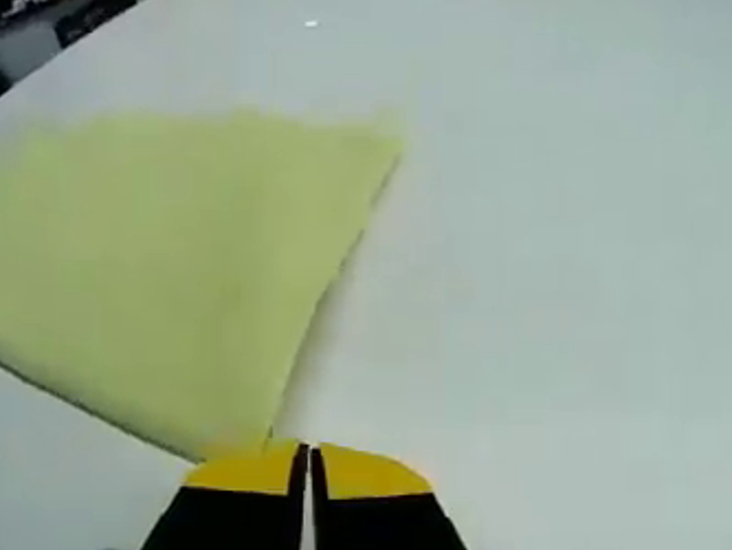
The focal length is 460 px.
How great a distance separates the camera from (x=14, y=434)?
0.533 ft

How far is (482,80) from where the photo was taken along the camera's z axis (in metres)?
0.329

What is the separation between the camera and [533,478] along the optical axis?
142 mm

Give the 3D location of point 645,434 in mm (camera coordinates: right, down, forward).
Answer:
(106, 61, 144)

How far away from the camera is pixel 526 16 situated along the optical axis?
427 mm

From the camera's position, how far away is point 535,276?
0.201 meters

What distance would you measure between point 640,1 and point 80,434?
2.422 ft

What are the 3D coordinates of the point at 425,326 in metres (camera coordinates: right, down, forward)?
(0.025, 0.021, 0.190)

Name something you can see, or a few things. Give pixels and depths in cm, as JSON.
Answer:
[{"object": "cloth", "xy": [148, 262], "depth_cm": 22.9}, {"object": "table", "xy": [664, 188], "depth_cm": 22.8}]

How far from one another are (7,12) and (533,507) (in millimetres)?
2963

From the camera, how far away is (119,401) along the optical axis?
0.174 metres

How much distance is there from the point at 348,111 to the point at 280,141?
0.057 meters

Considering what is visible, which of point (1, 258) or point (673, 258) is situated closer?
point (673, 258)

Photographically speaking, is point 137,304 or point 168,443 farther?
point 137,304

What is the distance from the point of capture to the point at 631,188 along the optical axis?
9.11 inches

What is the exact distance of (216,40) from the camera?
0.480m

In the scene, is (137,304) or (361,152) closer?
(137,304)

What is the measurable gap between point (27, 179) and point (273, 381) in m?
0.315
